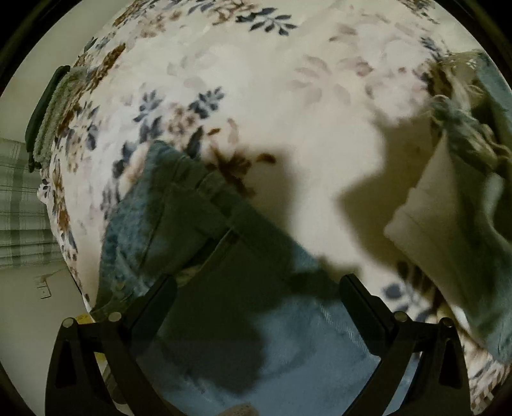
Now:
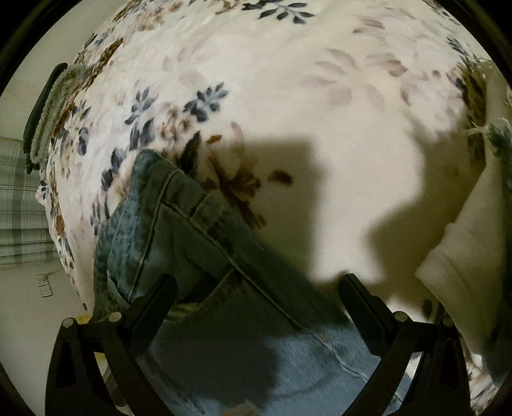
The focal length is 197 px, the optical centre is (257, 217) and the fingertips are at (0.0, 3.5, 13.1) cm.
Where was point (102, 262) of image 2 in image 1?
[111, 243]
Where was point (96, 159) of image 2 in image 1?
[106, 153]
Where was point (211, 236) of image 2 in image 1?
[213, 203]
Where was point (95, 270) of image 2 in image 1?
[102, 254]
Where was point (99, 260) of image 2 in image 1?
[108, 240]
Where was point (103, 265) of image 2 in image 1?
[112, 245]
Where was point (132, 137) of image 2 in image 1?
[142, 132]
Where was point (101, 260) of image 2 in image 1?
[111, 241]
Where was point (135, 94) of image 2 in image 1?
[142, 96]
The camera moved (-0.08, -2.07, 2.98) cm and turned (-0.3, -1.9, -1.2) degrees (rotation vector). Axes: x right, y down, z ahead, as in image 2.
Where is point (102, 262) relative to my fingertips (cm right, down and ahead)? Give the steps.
In image 1: (111, 243)
Lens distortion: too large to triangulate
Depth by eye ≈ 14.4 cm
Right of the camera ≈ -15.1 cm
Down from the camera ≈ 4.4 cm
From the fingertips = (right, down, depth) - fingertips = (-15.1, 4.4, 14.4) - (0.0, 3.5, 13.1) = (-15.1, 0.9, 1.3) cm
Would the fingertips close on that exact spot? no
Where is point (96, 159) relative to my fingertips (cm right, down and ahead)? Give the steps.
In image 1: (106, 153)
Lens distortion: too large to triangulate
Depth by eye ≈ 15.7 cm
Right of the camera ≈ -17.9 cm
Down from the camera ≈ -6.4 cm
From the fingertips = (right, down, depth) - fingertips = (-17.9, -6.4, 15.7) - (0.0, 3.5, 13.1) = (-17.9, -9.9, 2.6) cm
Would the fingertips close on that exact spot? no
